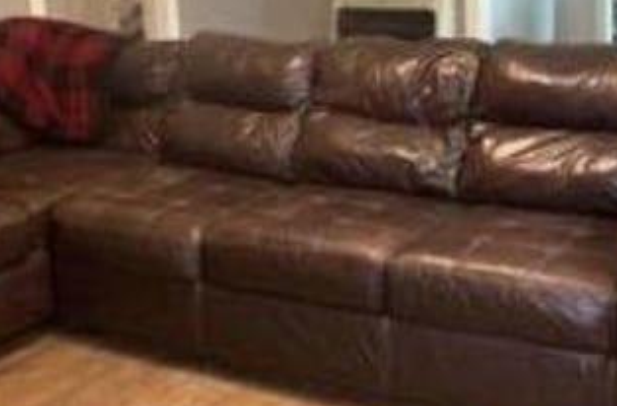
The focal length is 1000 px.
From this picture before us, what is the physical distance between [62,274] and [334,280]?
41.1 inches

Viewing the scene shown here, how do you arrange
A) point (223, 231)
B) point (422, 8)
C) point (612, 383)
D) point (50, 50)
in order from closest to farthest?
point (612, 383), point (223, 231), point (50, 50), point (422, 8)

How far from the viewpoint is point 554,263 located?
243 centimetres

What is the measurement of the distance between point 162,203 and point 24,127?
108cm

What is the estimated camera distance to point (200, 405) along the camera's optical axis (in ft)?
9.35

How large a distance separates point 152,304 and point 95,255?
0.83 ft

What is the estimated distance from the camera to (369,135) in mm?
3215

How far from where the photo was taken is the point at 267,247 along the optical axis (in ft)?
9.12

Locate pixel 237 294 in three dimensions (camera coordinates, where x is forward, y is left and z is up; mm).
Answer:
(2880, 202, -259)

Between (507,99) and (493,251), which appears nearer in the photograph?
(493,251)

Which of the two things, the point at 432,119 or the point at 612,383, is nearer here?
the point at 612,383

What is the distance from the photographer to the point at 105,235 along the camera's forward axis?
3.08 meters

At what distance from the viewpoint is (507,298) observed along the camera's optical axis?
2414 mm

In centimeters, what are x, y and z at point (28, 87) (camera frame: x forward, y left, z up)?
(384, 108, 44)

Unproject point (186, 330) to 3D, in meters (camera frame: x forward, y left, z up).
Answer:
(3.02, 0.36, -0.37)

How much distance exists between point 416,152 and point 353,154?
0.21 metres

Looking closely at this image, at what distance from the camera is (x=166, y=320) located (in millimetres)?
3042

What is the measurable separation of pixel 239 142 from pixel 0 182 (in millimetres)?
816

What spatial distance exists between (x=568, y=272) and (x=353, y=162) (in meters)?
0.99

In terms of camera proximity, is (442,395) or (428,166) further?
(428,166)

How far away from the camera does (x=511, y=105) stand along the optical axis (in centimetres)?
302

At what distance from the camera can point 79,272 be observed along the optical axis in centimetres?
321

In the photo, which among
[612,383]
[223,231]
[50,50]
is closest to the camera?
[612,383]
